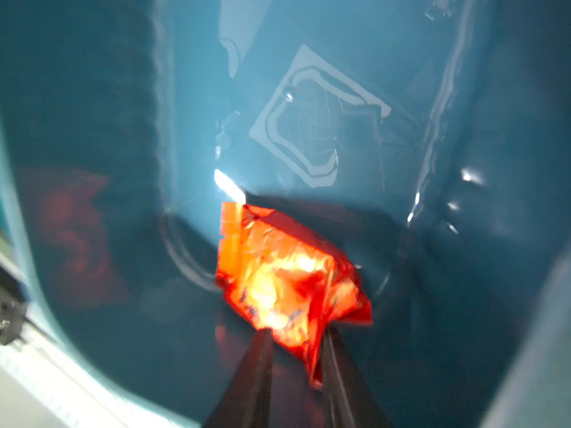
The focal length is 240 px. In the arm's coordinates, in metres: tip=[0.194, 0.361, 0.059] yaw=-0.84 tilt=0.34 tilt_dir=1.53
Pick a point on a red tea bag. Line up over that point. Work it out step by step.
Red tea bag: at (287, 280)
Where the gripper would land: (284, 348)
Offset right in the image: about -0.001 m
Offset up in the image: about 0.024 m
Image right, in the arm's axes = (cos(yaw), sin(yaw)) = (cos(-0.84), sin(-0.84)) = (0.667, -0.745)
Image up, in the arm's axes = (-sin(yaw), cos(yaw)) = (0.745, 0.667)
Move = offset right * image right + offset up * image up = -0.001 * (0.667, -0.745) + 0.024 * (0.745, 0.667) = (0.017, 0.017) m
Target = tip + move = (0.194, 0.361) + (0.017, 0.017) = (0.211, 0.378) m
Length of the move = sqrt(0.017^2 + 0.017^2) = 0.024 m
Lined up before moving (within 0.02 m)? 0.024 >= 0.02, so no
